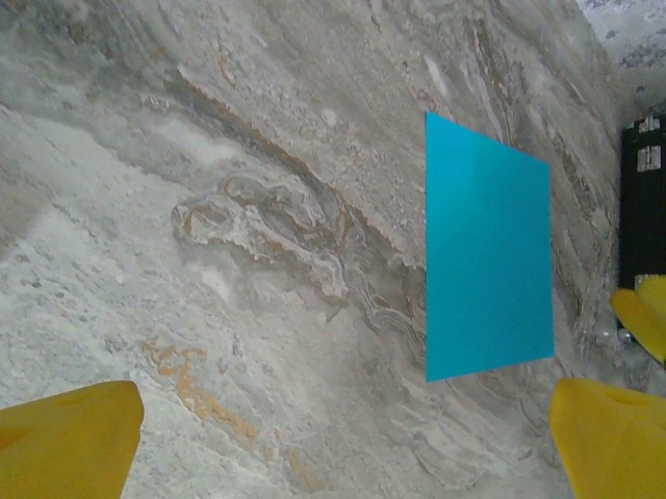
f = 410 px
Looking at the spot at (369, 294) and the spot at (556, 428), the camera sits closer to the spot at (556, 428).
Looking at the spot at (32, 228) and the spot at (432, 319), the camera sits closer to the spot at (32, 228).
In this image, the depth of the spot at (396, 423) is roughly 0.255 m.
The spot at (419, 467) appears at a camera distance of 0.266 m.
